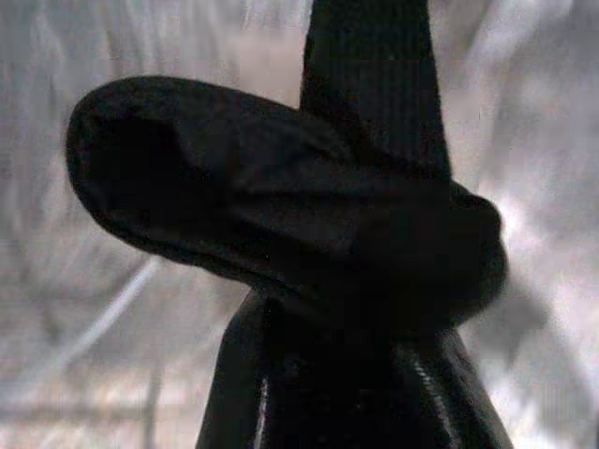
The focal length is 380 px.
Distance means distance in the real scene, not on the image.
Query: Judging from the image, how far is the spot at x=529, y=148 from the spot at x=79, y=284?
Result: That's roughly 0.973 m.
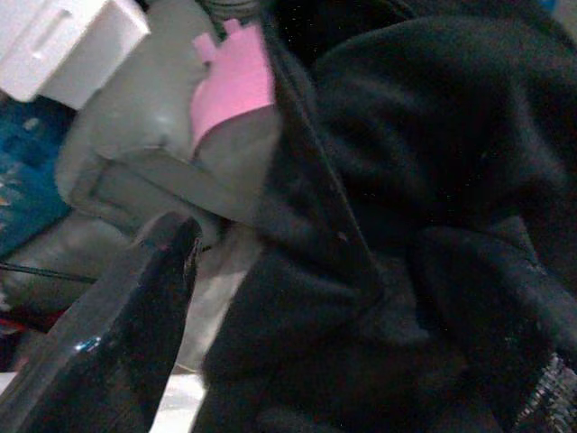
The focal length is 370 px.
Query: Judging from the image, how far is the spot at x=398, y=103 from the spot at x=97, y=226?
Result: That's roughly 1.081 m.
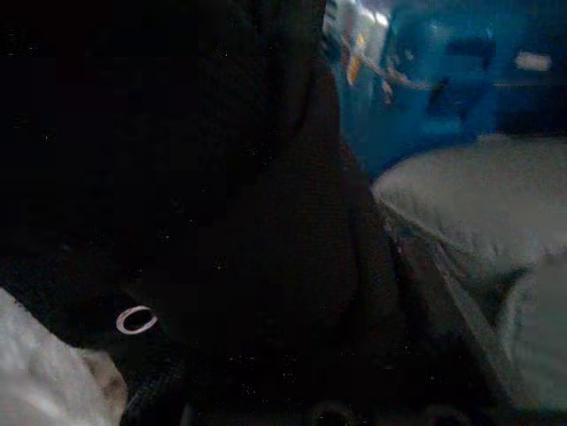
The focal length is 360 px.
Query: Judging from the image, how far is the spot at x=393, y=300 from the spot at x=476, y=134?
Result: That's roughly 0.460 m.
